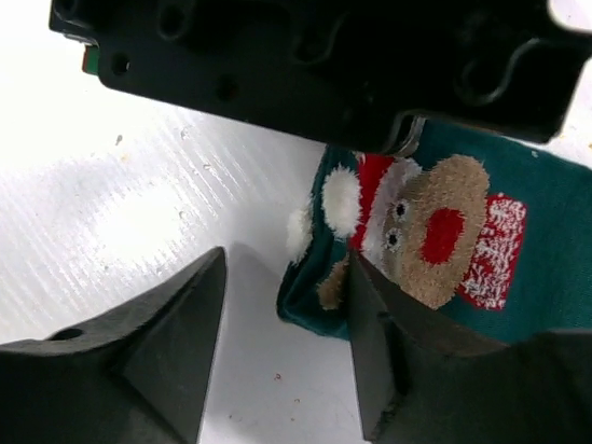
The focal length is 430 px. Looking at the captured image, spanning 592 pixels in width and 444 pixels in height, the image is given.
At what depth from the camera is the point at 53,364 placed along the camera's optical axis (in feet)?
0.159

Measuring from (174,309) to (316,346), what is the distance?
8.3 centimetres

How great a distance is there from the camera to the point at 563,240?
0.512 ft

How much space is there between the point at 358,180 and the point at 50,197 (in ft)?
0.370

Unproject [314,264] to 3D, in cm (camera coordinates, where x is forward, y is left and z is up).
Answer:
(14.8, -0.6, -1.5)

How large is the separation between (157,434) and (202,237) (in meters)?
0.084

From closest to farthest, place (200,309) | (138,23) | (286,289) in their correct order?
1. (138,23)
2. (200,309)
3. (286,289)

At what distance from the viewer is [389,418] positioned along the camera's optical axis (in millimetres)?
78

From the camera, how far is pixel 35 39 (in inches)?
6.04

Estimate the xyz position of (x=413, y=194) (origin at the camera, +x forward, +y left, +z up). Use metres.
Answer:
(0.147, -0.041, 0.010)

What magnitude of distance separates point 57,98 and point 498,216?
166 millimetres

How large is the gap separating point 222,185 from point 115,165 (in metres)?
0.040

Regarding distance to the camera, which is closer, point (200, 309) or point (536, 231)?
point (200, 309)

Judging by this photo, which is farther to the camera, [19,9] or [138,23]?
[19,9]

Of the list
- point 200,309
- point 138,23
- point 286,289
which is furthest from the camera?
point 286,289

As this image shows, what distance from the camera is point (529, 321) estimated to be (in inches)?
6.15

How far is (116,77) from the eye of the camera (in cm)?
7.3

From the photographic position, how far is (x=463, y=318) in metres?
0.151

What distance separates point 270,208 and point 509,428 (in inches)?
4.98

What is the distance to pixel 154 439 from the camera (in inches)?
3.23

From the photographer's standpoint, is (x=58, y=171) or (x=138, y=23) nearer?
(x=138, y=23)

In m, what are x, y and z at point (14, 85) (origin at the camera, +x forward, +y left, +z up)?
(0.154, 0.104, 0.050)

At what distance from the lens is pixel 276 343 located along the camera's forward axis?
0.162m
